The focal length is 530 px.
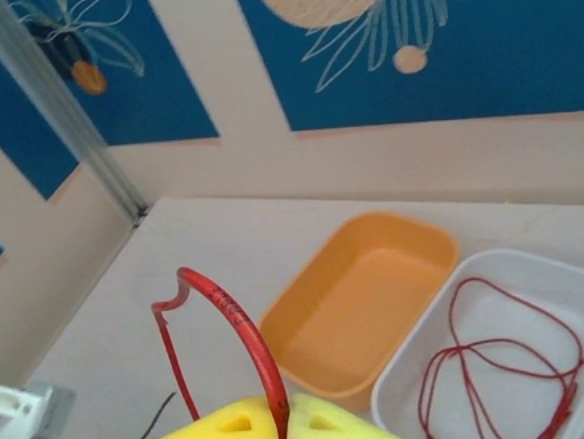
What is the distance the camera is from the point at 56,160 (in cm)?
88.5

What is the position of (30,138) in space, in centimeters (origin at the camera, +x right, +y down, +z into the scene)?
(-42.7, -13.2, 84.1)

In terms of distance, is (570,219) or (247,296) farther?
(247,296)

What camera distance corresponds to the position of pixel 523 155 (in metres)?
0.650

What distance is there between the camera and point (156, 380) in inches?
26.77

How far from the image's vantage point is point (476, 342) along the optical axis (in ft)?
1.854

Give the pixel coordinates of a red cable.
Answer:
(231, 318)

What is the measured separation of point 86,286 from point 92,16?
1.522 feet

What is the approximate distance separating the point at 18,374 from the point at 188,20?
60.9 cm

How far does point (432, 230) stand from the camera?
0.620 m

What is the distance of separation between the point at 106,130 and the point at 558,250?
723 millimetres

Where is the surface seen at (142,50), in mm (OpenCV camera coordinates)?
(-213, -240, 744)

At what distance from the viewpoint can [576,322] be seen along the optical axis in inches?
21.30

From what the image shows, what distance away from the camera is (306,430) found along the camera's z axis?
0.253 ft

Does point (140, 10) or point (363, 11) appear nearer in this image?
point (363, 11)

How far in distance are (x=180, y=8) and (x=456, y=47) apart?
0.343 metres

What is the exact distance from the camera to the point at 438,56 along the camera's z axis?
0.597 meters

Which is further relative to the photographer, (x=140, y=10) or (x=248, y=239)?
(x=248, y=239)
